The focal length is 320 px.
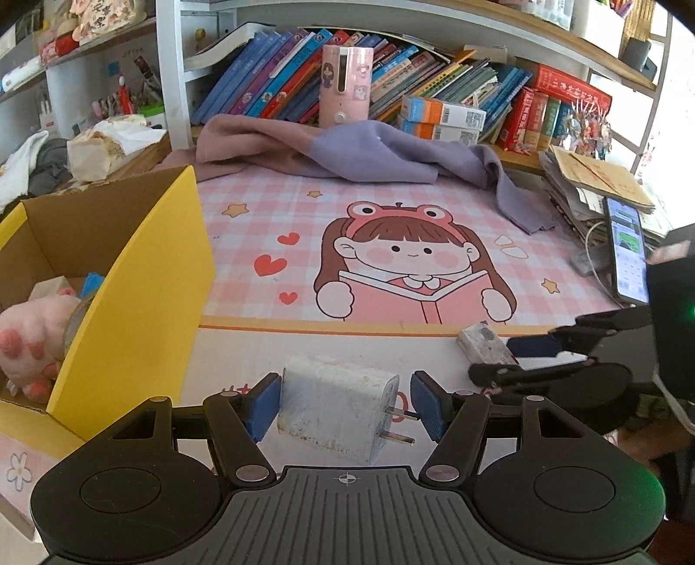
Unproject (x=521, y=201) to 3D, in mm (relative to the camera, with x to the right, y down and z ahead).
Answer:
(275, -157, 449)

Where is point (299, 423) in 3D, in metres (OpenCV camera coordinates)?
(-0.021, 0.053, 0.132)

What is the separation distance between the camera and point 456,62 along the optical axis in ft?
1.44

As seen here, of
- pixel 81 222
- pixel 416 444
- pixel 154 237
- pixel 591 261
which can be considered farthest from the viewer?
pixel 591 261

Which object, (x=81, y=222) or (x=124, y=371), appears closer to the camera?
(x=124, y=371)

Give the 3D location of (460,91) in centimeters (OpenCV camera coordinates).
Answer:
(21.0, -39.2, 49.2)

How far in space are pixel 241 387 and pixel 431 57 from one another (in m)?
0.61

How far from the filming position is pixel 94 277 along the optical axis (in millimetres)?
249

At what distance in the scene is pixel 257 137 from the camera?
0.43 m

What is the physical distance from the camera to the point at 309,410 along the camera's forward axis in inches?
5.15

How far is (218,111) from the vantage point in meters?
0.53

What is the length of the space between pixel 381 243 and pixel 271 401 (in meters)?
0.27

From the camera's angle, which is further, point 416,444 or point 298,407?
point 416,444

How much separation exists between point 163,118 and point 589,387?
74.3 centimetres

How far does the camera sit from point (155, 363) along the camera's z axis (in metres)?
0.18

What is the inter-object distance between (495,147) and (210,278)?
1.909 ft

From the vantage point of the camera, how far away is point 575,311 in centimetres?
30.8

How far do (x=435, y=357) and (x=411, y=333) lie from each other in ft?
0.10

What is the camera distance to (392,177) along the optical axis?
45.6 centimetres

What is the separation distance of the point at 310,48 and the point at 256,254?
0.41 metres

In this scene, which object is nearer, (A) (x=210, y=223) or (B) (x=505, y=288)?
(B) (x=505, y=288)

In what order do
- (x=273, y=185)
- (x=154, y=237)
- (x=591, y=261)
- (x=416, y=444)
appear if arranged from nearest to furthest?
1. (x=154, y=237)
2. (x=416, y=444)
3. (x=591, y=261)
4. (x=273, y=185)

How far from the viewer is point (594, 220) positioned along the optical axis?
369mm
